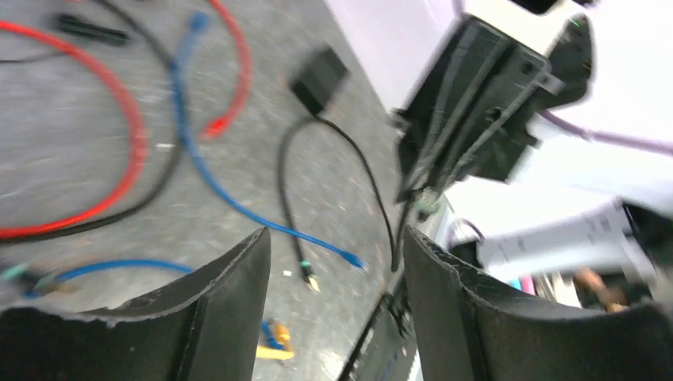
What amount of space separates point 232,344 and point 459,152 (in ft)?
0.56

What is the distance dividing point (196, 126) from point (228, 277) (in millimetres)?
347

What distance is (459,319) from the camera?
80 mm

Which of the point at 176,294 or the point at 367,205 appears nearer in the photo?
the point at 176,294

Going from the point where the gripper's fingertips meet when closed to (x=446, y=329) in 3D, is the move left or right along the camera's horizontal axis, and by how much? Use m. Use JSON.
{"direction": "right", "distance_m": 0.029}

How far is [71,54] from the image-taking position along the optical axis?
31.4 centimetres

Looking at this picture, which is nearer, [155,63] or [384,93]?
[155,63]

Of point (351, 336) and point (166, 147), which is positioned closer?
point (166, 147)

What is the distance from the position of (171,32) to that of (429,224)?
0.60m

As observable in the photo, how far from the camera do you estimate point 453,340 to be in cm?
8.4

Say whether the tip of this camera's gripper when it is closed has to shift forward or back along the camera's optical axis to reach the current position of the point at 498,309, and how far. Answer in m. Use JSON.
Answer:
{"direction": "back", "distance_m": 0.085}

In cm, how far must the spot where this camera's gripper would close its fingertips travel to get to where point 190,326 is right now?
8.6

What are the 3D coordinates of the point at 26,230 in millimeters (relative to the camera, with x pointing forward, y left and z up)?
(253, 235, -29)

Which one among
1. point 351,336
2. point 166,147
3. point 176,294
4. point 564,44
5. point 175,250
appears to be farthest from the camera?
point 351,336

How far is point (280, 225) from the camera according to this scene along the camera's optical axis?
0.45m

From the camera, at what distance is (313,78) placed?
547 millimetres

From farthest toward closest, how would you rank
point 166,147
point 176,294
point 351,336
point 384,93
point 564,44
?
point 384,93
point 351,336
point 166,147
point 564,44
point 176,294

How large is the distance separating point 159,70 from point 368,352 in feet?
1.50

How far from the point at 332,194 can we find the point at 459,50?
1.143ft

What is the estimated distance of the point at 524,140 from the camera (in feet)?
1.06

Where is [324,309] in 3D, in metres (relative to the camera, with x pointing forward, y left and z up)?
(0.461, 0.023, -0.157)

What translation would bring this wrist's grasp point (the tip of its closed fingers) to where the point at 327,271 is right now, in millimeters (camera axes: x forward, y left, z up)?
(336, 19, -94)

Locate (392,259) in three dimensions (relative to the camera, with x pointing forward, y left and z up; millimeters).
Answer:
(616, -90, -122)

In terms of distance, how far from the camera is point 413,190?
204 mm

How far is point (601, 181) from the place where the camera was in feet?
1.16

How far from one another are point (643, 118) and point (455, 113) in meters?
0.61

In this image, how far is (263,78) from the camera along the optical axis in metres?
0.50
